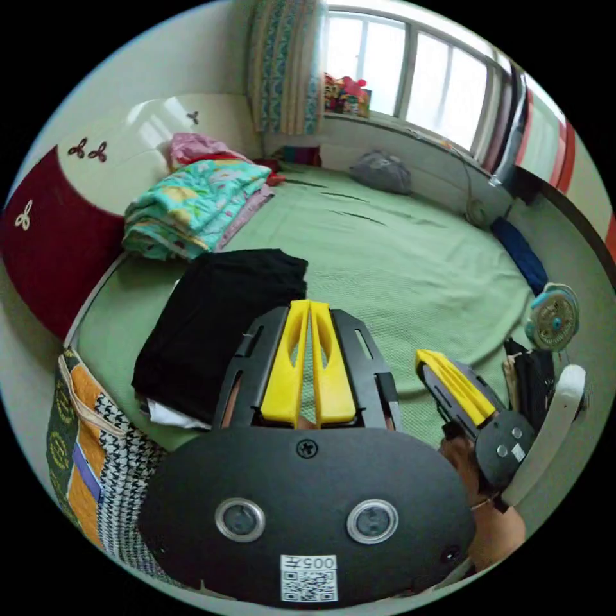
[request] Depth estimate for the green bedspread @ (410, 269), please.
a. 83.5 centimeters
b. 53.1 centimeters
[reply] b
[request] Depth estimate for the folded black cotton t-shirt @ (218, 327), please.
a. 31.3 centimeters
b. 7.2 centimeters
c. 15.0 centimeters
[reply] a
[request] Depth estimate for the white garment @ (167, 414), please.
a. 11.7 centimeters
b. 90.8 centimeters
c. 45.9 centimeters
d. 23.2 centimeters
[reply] d
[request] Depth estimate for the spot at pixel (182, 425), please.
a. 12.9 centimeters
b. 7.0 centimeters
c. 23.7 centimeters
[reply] c
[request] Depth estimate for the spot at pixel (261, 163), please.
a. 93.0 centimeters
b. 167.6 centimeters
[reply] a
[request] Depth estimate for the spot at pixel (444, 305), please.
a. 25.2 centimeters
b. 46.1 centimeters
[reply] b
